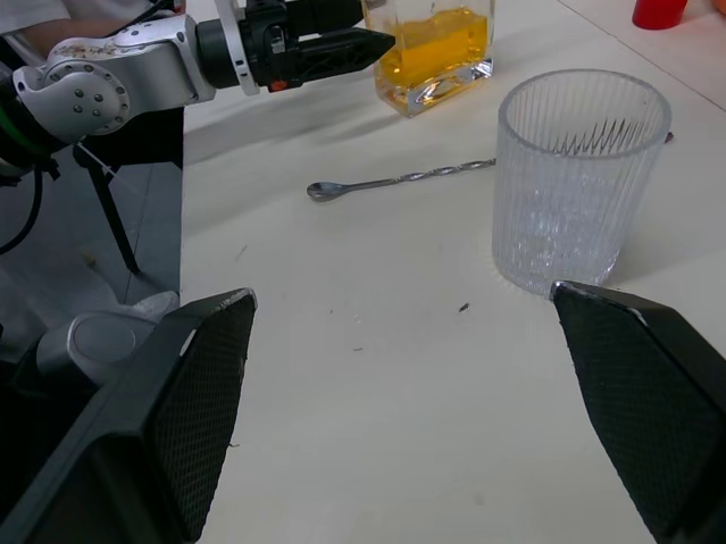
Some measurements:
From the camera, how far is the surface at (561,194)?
~19.0 cm
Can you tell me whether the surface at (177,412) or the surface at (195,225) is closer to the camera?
the surface at (177,412)
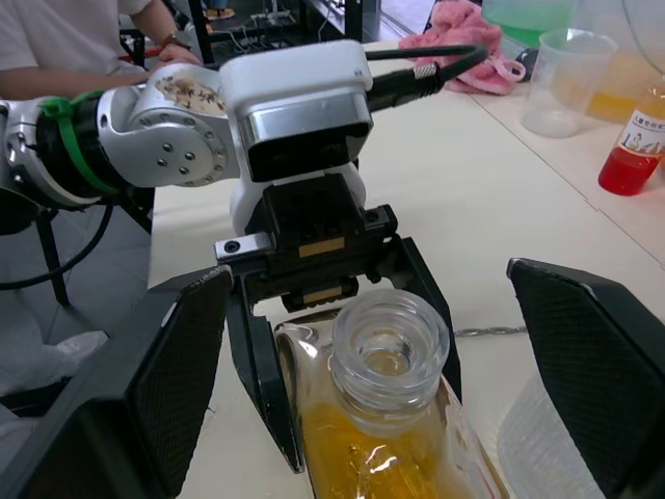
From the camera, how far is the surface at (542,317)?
~8.8 cm
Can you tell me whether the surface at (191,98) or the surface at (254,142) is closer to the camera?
the surface at (254,142)
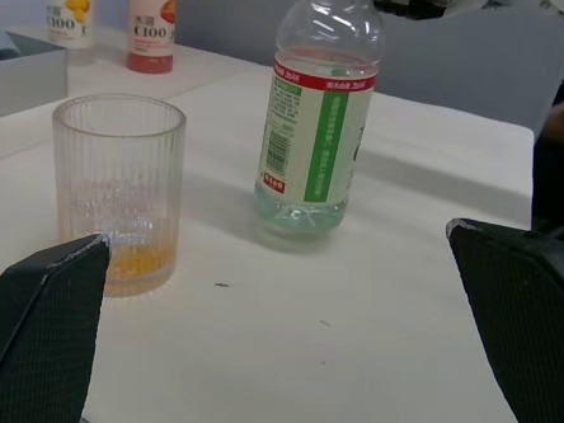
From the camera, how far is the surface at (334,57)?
~28.4 cm
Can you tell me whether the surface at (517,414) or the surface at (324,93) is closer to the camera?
the surface at (517,414)
